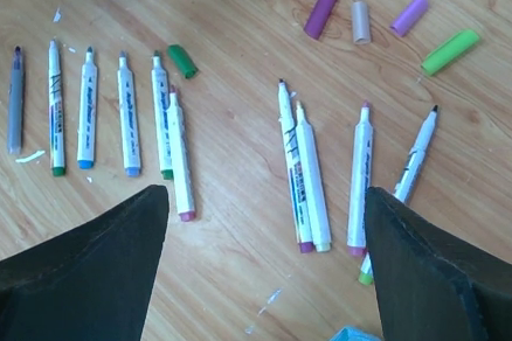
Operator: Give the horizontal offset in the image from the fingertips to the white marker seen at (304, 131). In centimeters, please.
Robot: Right 2.1 cm.
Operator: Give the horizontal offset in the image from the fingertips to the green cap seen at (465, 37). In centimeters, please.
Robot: Right 13.3 cm.
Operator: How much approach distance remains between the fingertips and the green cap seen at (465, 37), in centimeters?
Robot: 17.8 cm.
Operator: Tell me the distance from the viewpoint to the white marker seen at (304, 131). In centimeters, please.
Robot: 34.0 cm.
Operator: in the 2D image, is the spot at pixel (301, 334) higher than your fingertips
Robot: No.
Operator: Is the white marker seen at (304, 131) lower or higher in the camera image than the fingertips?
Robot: Higher.
